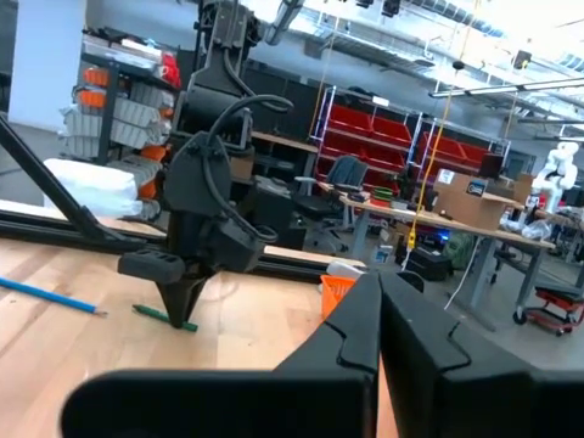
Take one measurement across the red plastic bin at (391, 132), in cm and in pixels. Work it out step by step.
True span ≈ 49.1 cm
Edge pixels: (372, 127), (410, 137)
Apparent span = √((410 − 372)² + (137 − 127)²) = 39 px
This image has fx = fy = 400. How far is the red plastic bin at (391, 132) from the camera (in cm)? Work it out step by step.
Depth = focal length × true span / apparent span = 400 × 49.1 / 39 = 503.6 cm
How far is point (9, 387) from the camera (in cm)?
31.8
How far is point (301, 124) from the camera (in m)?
4.503
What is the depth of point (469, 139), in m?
5.239
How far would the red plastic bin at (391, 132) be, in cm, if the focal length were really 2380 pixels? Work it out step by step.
Depth = focal length × true span / apparent span = 2380 × 49.1 / 39 = 2996.4 cm
